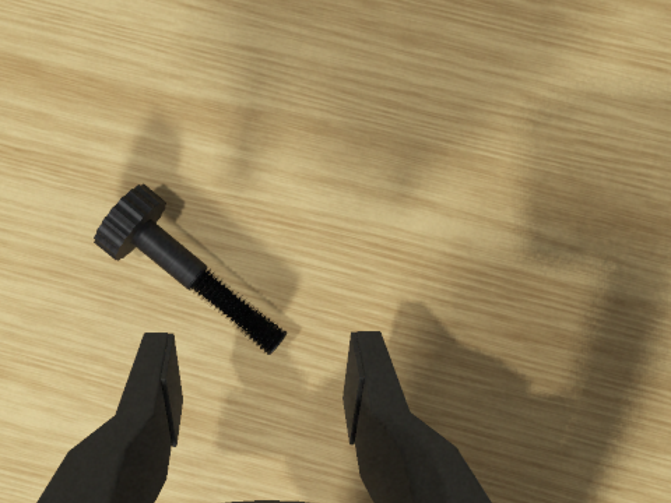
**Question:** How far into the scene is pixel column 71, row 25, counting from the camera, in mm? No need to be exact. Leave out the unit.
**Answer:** 175

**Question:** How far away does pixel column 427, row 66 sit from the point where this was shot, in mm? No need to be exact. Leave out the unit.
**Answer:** 181

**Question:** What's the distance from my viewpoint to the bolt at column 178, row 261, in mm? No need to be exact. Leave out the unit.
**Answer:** 166

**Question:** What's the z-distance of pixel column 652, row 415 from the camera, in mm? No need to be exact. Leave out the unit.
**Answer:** 194

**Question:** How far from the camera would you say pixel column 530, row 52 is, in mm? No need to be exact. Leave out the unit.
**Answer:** 182

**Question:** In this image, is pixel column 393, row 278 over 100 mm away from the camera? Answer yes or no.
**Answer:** yes

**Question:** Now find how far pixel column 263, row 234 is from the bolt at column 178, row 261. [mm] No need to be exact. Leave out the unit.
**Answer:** 31

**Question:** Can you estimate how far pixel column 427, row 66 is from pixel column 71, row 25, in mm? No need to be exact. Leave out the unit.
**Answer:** 112

